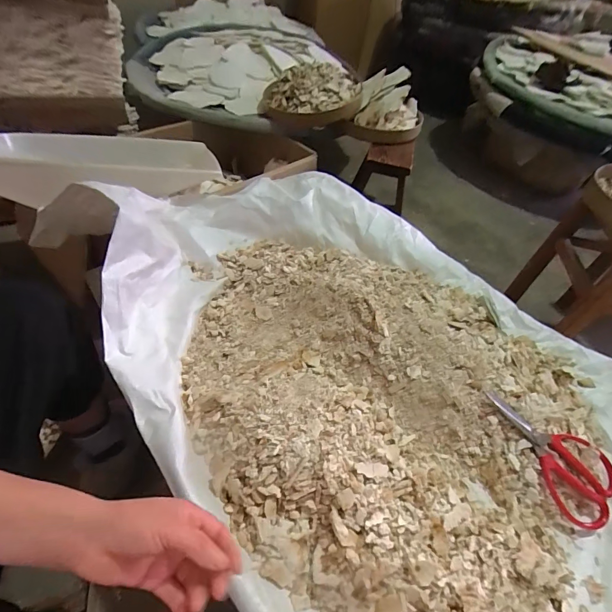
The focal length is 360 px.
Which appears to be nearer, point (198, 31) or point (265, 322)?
point (265, 322)

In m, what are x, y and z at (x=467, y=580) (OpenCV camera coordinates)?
(0.156, 0.267, 0.351)

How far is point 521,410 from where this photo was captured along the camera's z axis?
466mm

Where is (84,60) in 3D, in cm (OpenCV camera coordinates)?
(-61.5, -67.9, 98.5)

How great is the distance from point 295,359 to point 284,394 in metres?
0.085

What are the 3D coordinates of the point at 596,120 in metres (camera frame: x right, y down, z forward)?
(1.054, -0.673, 1.302)

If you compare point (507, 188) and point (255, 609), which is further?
point (507, 188)

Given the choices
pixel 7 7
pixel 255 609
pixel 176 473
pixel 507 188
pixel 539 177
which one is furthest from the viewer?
pixel 507 188

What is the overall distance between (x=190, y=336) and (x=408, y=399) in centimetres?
32.8

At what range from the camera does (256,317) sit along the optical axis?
22.57 inches

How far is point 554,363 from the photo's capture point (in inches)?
22.25

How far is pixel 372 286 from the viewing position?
59.3cm

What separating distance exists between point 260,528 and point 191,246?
457 mm

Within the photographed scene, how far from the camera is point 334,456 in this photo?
0.388 metres

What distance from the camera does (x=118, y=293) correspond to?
456 millimetres

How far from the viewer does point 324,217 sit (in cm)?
68.7

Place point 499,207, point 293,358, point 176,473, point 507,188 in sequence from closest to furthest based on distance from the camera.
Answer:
point 176,473
point 293,358
point 499,207
point 507,188

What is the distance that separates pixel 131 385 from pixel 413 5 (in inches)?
102.01

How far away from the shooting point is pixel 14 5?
77.6 cm

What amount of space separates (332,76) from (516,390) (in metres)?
1.158

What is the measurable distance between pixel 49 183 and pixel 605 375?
95.6 centimetres

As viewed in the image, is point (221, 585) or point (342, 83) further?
point (342, 83)

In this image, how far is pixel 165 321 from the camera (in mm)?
537
